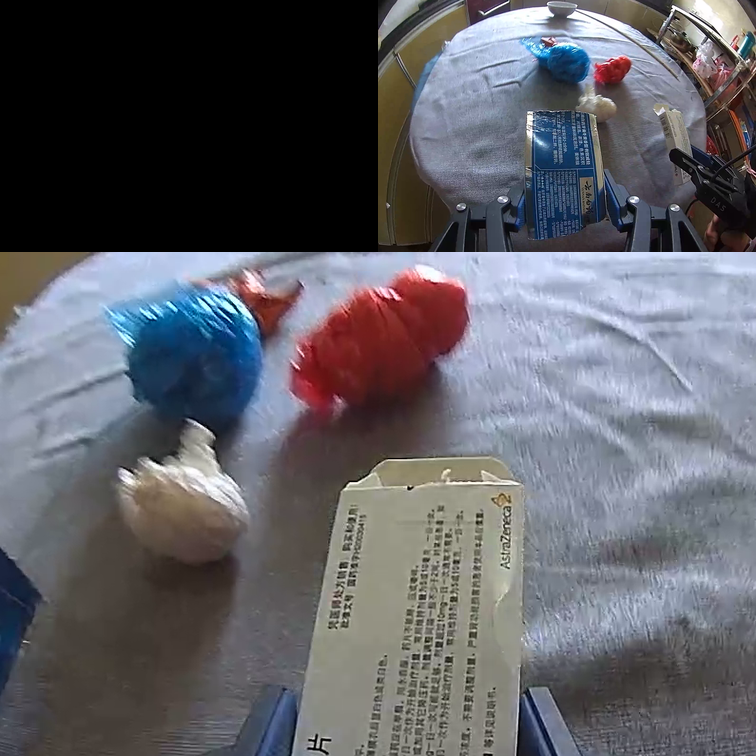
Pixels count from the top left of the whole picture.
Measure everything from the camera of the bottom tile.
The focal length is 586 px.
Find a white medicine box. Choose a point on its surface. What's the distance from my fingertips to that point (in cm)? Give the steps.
Where the fingertips would meet: pixel (402, 707), depth ~ 12.9 cm
White medicine box: pixel (412, 694), depth ~ 11.5 cm
Forward = object depth - fingertip depth = 11.5 - 12.9 = -1.4 cm
Right of the fingertips ~ 0.2 cm
Down from the fingertips ~ -0.7 cm
Total distance = sqrt(forward**2 + right**2 + down**2) = sqrt((-1.4)**2 + 0.2**2 + (-0.7)**2) = 1.6 cm
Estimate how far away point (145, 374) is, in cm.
24.8
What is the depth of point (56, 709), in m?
0.193
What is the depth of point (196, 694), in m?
0.186
